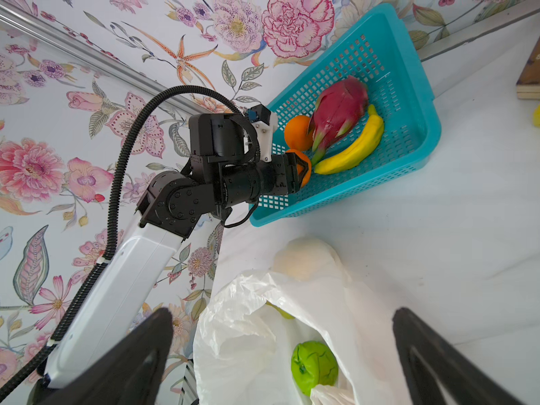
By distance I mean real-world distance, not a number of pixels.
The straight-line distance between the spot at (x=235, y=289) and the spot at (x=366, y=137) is thirty-one centimetres.
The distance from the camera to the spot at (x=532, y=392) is twenty-two centimetres.
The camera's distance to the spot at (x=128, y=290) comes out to twenty-seven centimetres.
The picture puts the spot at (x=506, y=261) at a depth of twenty-five centimetres.
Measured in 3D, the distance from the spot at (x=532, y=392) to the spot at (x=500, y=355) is three centimetres.
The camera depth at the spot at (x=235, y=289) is twenty-eight centimetres.
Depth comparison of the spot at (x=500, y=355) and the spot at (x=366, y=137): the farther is the spot at (x=366, y=137).
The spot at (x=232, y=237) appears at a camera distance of seventy-two centimetres.
